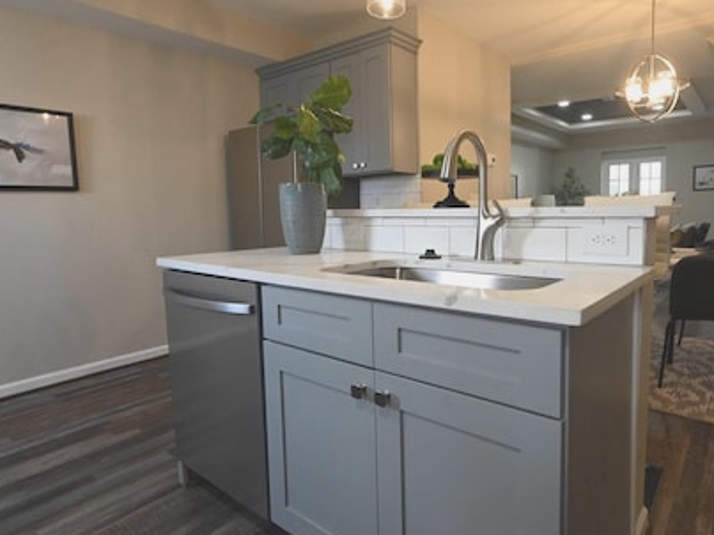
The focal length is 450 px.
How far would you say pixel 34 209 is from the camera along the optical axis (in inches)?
119

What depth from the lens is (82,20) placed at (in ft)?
9.87

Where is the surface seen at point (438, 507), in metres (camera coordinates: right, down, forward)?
(0.19, 0.55, 1.05)

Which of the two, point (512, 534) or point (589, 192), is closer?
point (512, 534)

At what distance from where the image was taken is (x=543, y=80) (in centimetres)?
487

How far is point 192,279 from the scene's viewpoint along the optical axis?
168 cm

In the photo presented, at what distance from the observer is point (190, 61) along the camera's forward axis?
3.52m

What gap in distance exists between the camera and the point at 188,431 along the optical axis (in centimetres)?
183

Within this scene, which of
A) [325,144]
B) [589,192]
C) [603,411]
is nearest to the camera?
[603,411]

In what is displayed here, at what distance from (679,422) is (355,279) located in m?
1.97

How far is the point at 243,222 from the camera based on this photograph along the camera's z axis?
3.62m

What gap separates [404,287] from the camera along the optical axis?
108 centimetres

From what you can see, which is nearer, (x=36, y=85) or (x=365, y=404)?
(x=365, y=404)

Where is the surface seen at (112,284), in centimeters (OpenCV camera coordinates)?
(-164, 10, 335)

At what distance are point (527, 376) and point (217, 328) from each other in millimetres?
1082

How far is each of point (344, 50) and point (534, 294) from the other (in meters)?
2.84

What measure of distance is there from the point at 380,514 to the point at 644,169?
898cm

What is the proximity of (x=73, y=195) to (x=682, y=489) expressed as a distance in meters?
3.64

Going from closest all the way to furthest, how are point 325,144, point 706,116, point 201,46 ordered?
point 325,144 < point 201,46 < point 706,116

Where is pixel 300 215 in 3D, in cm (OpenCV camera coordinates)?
(-22, -22, 188)

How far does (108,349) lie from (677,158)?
29.1 ft

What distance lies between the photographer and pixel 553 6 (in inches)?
122

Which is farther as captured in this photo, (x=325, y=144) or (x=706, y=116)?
(x=706, y=116)
